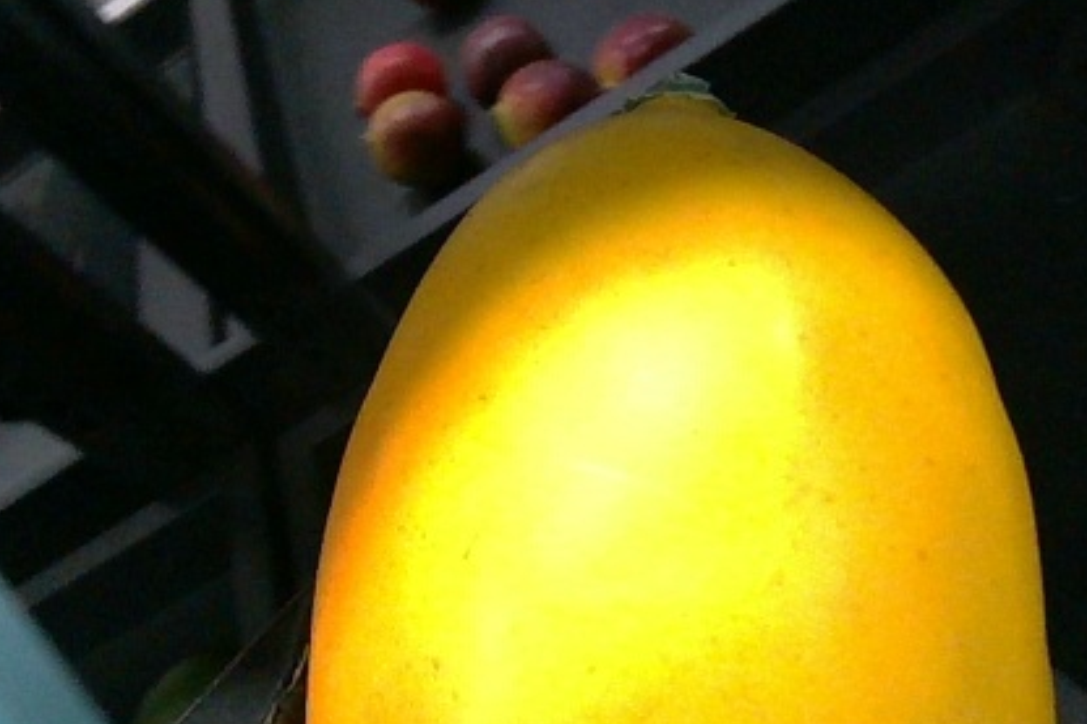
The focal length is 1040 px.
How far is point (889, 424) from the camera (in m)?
0.065
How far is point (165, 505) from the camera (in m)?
0.732
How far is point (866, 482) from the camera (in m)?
0.064
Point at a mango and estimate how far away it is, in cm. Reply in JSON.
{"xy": [675, 539], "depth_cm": 6.2}
